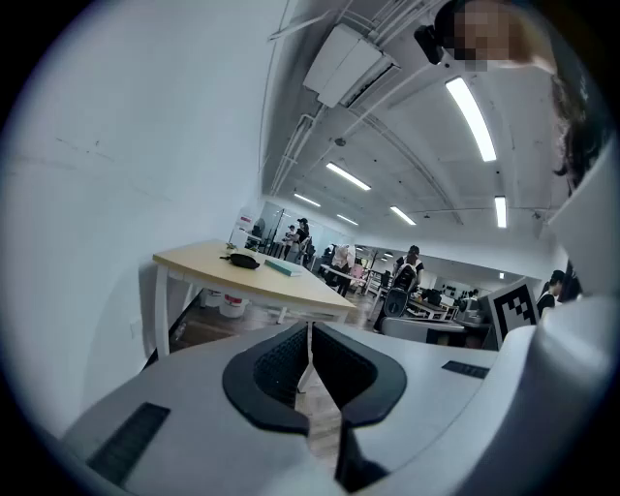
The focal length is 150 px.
quick check: the surface at (377, 181) or the spot near (242, 260) closer to cam? Answer: Of the surface at (377, 181) and the spot near (242, 260), the lower depth value goes to the spot near (242, 260).
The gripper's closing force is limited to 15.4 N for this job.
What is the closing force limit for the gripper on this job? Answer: The gripper's closing force is limited to 15.4 N.
I want to know how far the surface at (210, 201) is from the camera. I need it in centimetres. Answer: Relative to the camera, the surface at (210, 201) sits at a depth of 106 cm.
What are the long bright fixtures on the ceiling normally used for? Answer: Lighting the room
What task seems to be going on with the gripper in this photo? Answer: It's not clear, but the open, empty gripper is facing a table with a few items on it.
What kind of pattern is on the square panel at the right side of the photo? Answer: Black and white blocky marker pattern
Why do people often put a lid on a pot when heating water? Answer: A lid traps heat and steam, so the water comes to a boil faster.
